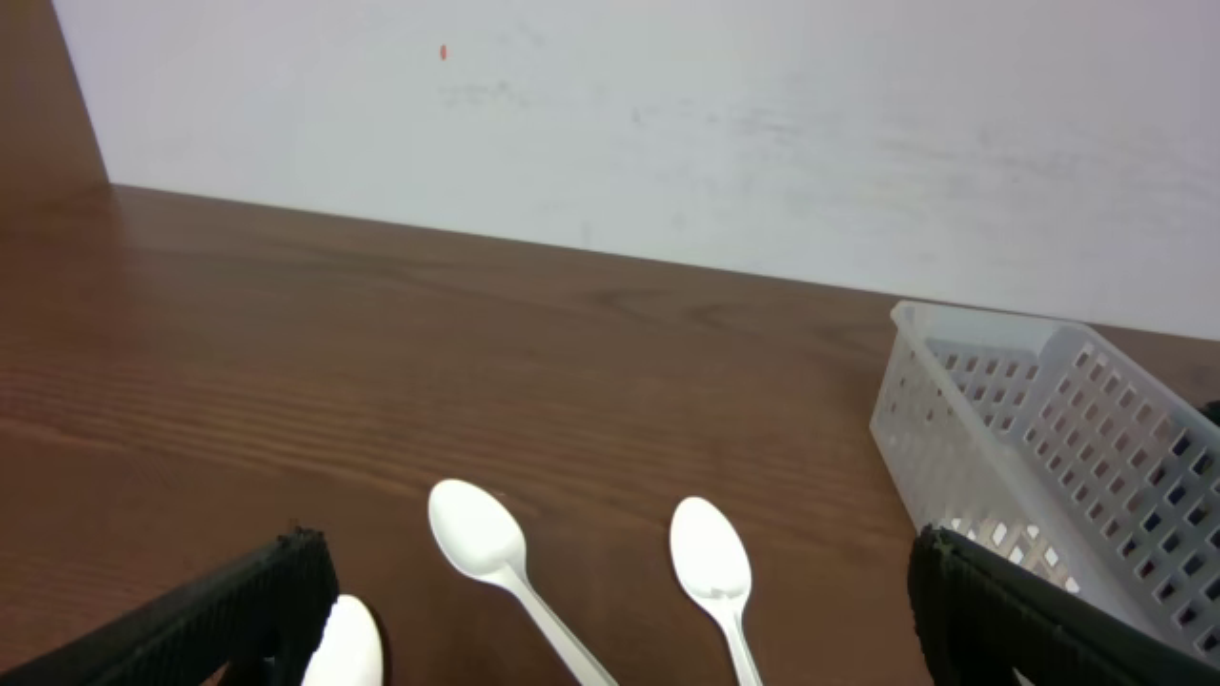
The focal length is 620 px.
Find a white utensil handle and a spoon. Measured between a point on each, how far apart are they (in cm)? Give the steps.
White utensil handle: at (578, 658), depth: about 25.4 cm
Spoon: at (706, 544), depth: about 30.4 cm
Difference across the image: about 6.8 cm
Depth difference = 30.4 - 25.4 = 5.0 cm
Total distance = sqrt(difference across the image^2 + depth difference^2) = sqrt(6.8^2 + 5.0^2) = 8.4 cm
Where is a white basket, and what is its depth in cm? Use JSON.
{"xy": [1049, 450], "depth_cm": 39.0}
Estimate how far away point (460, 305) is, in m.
0.50
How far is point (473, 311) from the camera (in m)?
0.49
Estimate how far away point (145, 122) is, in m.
0.59
